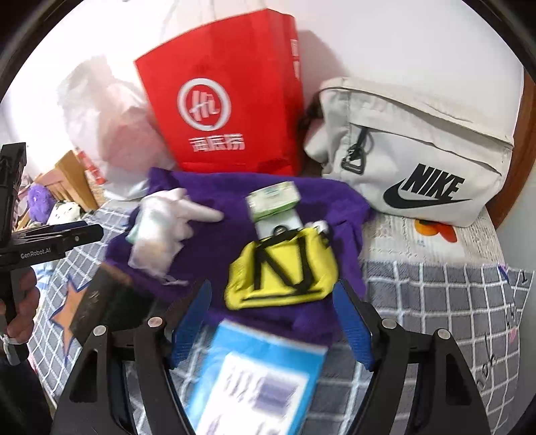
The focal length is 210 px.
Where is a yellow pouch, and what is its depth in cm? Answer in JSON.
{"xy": [285, 271], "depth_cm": 19.8}
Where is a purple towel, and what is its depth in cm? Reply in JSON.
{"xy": [214, 241], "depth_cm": 27.9}
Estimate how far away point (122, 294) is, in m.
0.183
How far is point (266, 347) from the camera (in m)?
0.136
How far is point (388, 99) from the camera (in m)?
0.180
